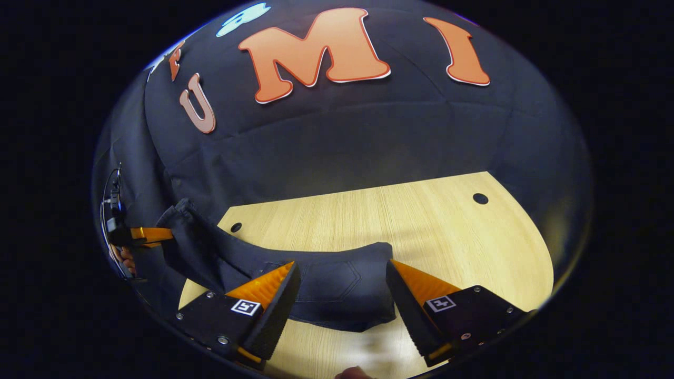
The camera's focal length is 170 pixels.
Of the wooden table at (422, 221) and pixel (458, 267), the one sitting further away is the wooden table at (422, 221).
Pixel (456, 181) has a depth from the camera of 48.0cm.
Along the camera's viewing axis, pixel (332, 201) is 54.3cm out.
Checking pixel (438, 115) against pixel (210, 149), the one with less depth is pixel (438, 115).
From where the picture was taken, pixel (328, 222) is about 46.5cm away.
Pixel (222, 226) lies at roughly 57.6cm from the camera.
